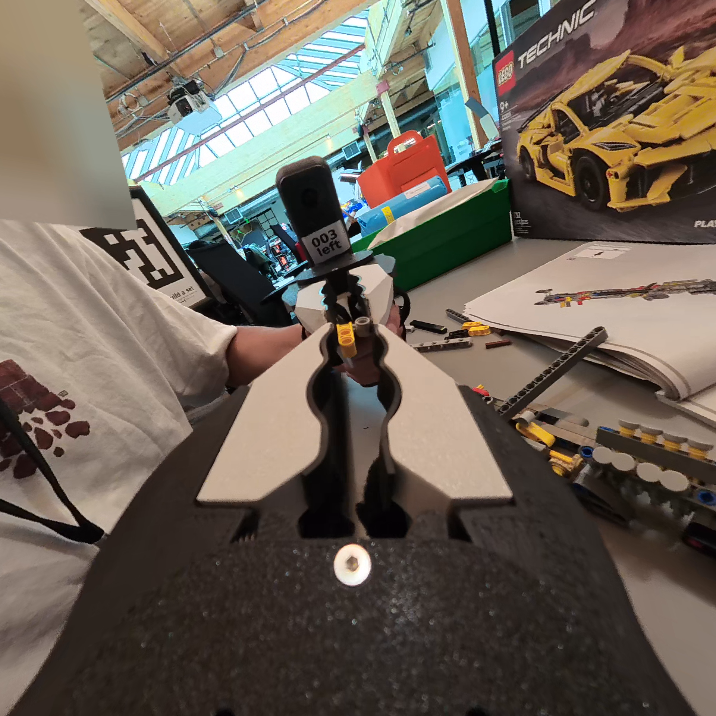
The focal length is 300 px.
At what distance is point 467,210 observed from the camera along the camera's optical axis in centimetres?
51.1

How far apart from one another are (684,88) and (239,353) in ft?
1.750

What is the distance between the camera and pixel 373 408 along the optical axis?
12.28 inches

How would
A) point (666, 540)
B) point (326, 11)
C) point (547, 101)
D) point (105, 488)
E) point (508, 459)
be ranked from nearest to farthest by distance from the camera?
point (508, 459) < point (666, 540) < point (105, 488) < point (547, 101) < point (326, 11)

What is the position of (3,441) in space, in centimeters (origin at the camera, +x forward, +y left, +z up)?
(19.3, 22.8, -5.4)

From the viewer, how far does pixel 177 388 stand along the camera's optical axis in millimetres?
389

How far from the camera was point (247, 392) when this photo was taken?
0.303ft

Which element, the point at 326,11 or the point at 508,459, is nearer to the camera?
the point at 508,459

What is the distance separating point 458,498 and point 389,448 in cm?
1.9

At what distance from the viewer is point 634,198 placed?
1.094ft

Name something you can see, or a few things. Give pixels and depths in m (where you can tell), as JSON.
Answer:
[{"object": "long dark beam", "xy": [554, 376], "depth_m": 0.209}, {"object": "partly built model", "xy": [638, 457]}, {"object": "green bin", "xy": [445, 240], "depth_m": 0.531}, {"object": "open instruction book", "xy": [580, 309], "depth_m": 0.284}]

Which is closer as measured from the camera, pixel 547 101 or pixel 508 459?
pixel 508 459

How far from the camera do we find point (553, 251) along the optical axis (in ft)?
1.436

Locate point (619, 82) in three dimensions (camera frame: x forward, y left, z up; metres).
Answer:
(0.301, -0.262, 0.276)

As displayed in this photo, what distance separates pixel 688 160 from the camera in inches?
10.89

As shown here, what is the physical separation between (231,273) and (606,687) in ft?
5.201

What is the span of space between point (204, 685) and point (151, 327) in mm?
408

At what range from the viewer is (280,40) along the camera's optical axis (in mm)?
3954
